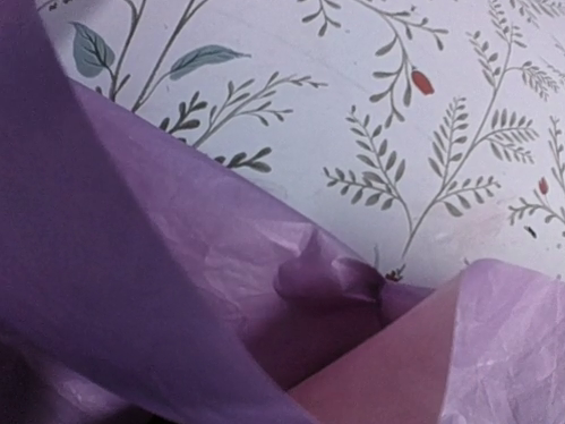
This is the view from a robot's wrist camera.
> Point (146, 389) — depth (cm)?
9.2 cm
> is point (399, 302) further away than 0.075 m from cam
yep
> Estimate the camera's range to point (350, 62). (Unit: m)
0.128 m
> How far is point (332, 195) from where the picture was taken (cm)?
11.5 cm
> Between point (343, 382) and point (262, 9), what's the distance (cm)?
12.9 cm
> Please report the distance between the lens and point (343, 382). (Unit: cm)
9.4 cm
